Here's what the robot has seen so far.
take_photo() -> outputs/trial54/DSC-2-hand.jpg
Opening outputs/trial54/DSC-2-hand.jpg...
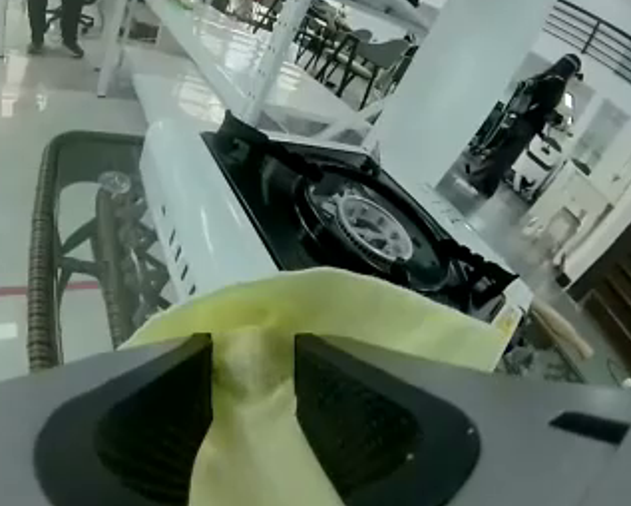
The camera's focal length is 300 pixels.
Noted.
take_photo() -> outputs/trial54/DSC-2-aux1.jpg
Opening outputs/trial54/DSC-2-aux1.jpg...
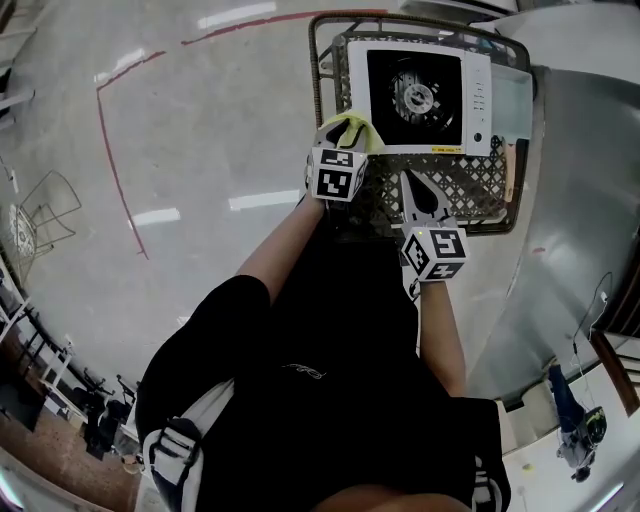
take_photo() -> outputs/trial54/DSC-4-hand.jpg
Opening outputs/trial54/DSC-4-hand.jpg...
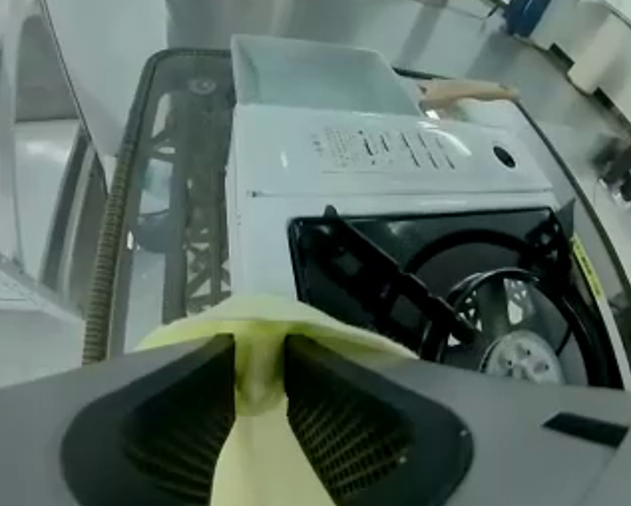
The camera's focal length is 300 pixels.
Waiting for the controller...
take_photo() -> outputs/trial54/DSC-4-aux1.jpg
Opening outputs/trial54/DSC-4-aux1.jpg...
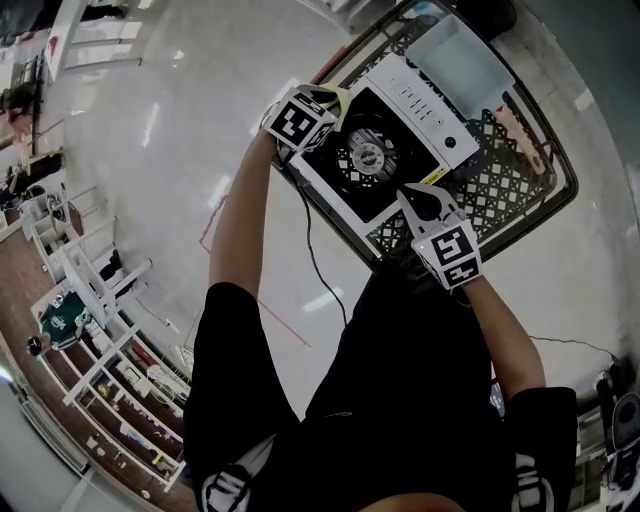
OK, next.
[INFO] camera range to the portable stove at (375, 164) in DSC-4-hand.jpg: 17.4 cm
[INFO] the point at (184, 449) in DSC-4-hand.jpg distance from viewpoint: 8.2 cm
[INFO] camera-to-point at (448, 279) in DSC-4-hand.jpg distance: 15.8 cm
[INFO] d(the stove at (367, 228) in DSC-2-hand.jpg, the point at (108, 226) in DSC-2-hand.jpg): 21.5 cm
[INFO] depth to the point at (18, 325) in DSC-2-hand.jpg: 57.1 cm
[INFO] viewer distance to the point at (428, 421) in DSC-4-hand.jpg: 6.2 cm
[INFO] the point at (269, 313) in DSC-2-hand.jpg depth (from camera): 10.7 cm
